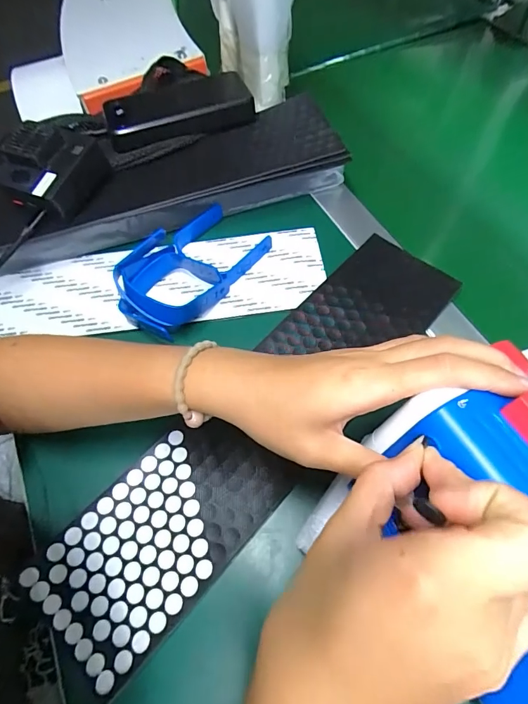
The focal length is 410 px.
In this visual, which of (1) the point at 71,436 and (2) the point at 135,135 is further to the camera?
(2) the point at 135,135

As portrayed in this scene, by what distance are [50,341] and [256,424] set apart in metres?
0.167

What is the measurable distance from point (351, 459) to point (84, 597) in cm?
20.9

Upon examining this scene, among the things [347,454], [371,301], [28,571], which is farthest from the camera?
[371,301]

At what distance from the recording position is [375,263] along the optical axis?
0.389 metres

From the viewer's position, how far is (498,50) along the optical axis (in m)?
0.639

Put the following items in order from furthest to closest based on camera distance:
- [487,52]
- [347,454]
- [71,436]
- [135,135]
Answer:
[487,52]
[135,135]
[71,436]
[347,454]

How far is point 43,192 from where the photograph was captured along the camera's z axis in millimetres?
364

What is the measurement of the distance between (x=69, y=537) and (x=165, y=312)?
181mm

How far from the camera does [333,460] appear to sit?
198 mm

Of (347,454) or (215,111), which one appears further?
(215,111)

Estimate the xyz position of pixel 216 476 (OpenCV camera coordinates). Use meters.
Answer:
(-0.035, 0.093, 0.303)

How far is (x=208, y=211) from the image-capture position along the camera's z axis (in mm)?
418

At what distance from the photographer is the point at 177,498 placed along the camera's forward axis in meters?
0.297

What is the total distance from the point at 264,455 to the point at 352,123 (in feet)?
1.668

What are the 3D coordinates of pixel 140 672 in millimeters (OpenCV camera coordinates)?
(-74, 193, 245)

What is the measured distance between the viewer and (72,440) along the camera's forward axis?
1.064ft

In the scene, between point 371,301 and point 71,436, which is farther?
point 371,301

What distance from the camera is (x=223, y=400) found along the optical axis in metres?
0.212

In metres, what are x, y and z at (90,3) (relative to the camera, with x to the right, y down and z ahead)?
(-0.281, -0.566, 0.661)

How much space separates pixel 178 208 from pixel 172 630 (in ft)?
1.169

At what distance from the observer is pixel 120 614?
10.38 inches
